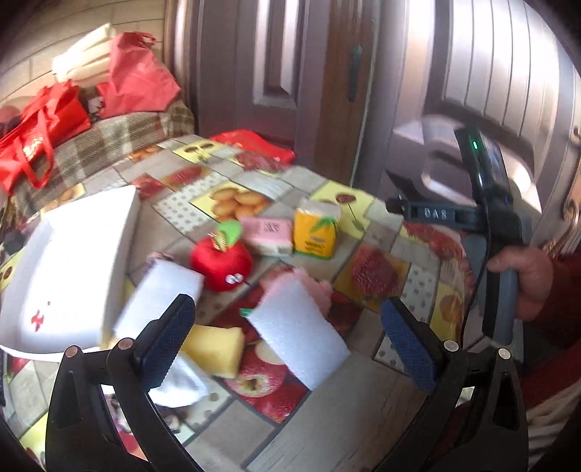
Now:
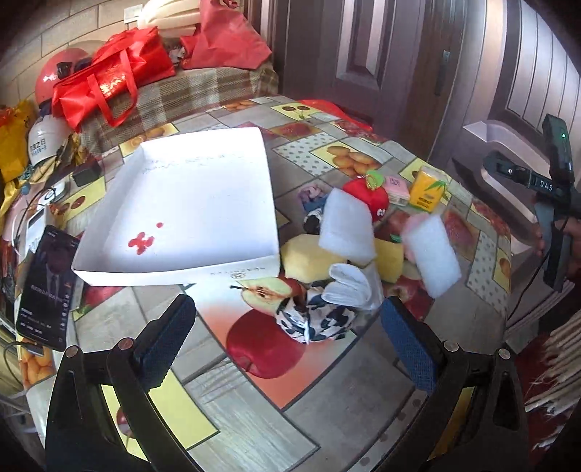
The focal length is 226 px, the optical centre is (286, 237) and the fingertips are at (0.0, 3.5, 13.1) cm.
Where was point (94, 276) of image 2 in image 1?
[9, 350]
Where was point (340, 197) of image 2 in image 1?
[159, 274]
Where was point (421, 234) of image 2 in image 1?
[269, 309]
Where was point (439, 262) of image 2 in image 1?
[297, 345]
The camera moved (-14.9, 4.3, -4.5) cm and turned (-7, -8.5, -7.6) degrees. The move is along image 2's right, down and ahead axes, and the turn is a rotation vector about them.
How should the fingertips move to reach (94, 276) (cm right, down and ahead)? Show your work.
Match in image 1: (9, 350)
Lens distortion: too large to triangulate
Estimated depth ≈ 17.7 cm
Right of the camera ≈ -21.1 cm
Down from the camera ≈ 4.3 cm
Offset = (right, down, depth) − fingertips = (-21.1, 4.3, 17.7) − (0.0, 3.5, 13.1) = (-21.1, 0.8, 4.6) cm
Between the fingers? no
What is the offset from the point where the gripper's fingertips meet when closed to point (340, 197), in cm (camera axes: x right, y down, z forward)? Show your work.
Match in image 1: (159, 274)
Lens distortion: too large to triangulate
Estimated depth ≈ 23.4 cm
Right of the camera ≈ 5.7 cm
Down from the camera ≈ -4.3 cm
Offset = (right, down, depth) − fingertips = (5.7, -4.3, 23.4) − (0.0, 3.5, 13.1) = (5.7, -7.8, 10.3) cm
Between the fingers? no
